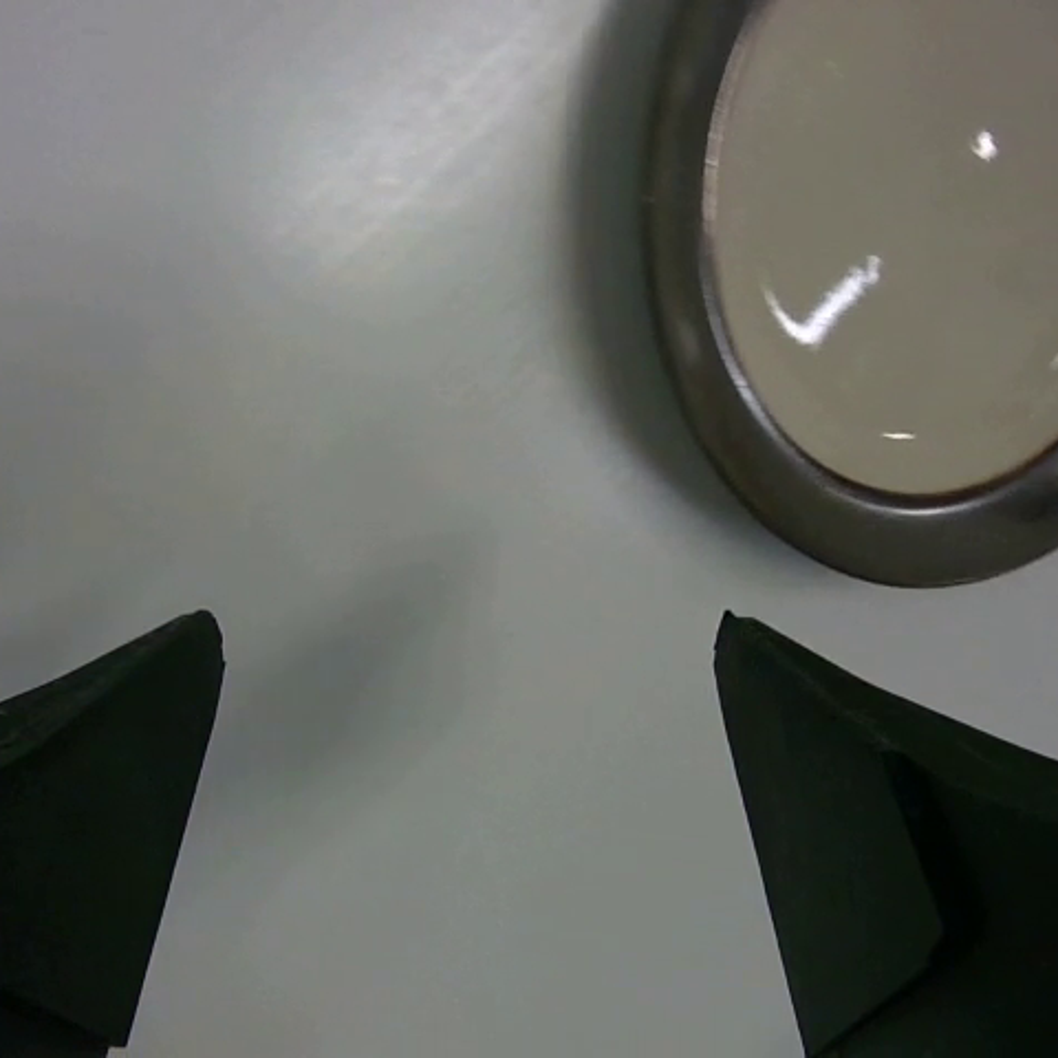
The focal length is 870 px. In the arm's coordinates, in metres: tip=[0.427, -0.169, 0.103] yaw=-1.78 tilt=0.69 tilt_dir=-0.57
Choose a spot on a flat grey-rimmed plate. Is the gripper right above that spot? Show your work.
Flat grey-rimmed plate: at (849, 519)
Spot straight below the gripper: (386, 525)
Offset right in the image ≈ 0.136 m
Offset up in the image ≈ -0.005 m
Image right, in the arm's axes = (cos(yaw), sin(yaw)) = (cos(-1.78), sin(-1.78)) = (-0.208, -0.978)
Image up, in the arm's axes = (-sin(yaw), cos(yaw)) = (0.978, -0.208)
Move = offset right × image right + offset up × image up = 0.136 × (-0.208, -0.978) + (-0.005) × (0.978, -0.208) = (-0.033, -0.132) m
Target = tip + move = (0.427, -0.169) + (-0.033, -0.132) = (0.394, -0.301) m
Distance to move = √((-0.033)² + (-0.132)²) = 0.136 m
Lined up (within 0.02 m)? 0.136 ≥ 0.02, so no
